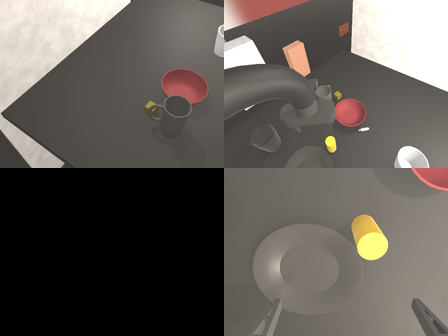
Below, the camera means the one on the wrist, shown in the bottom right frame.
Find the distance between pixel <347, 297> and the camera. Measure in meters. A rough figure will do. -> Maybe 0.32 m.
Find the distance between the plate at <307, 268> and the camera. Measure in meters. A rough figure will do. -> Maybe 0.31 m.
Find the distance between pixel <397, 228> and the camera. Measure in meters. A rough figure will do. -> Maybe 0.28 m.
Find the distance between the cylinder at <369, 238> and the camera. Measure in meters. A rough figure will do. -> Maybe 0.21 m.
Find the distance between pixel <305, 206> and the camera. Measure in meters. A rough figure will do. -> Maybe 0.26 m.
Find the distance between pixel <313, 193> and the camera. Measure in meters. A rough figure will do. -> Maybe 0.25 m.
